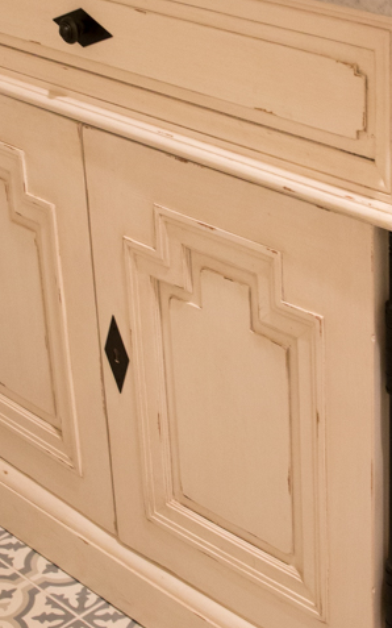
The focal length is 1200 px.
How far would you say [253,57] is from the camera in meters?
0.99

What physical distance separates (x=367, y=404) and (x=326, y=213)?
0.57ft

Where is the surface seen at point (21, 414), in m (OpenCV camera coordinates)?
(-0.22, 0.12, 1.52)

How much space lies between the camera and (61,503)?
1.52 metres

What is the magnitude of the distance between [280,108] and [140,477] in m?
0.53

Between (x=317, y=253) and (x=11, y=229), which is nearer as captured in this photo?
(x=317, y=253)

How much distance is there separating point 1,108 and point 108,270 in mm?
222

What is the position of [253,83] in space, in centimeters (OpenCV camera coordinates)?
(5, -19, 100)

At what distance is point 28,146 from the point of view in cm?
130

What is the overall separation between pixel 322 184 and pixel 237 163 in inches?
3.7

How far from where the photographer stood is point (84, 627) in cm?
145

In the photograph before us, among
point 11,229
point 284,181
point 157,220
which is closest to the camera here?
point 284,181

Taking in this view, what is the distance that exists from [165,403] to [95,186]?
240mm

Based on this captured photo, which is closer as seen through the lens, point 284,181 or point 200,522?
point 284,181

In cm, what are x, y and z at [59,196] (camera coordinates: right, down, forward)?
(-15, -13, 129)

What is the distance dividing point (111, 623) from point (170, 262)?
50 centimetres

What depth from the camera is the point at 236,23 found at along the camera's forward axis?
99 centimetres

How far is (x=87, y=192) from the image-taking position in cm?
124

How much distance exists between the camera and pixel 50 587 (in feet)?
4.98

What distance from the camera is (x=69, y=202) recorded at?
4.19ft

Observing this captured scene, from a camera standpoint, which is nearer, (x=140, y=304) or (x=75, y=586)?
(x=140, y=304)

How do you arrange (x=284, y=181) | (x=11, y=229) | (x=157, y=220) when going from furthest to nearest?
(x=11, y=229) → (x=157, y=220) → (x=284, y=181)

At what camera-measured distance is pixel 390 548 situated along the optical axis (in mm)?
1110
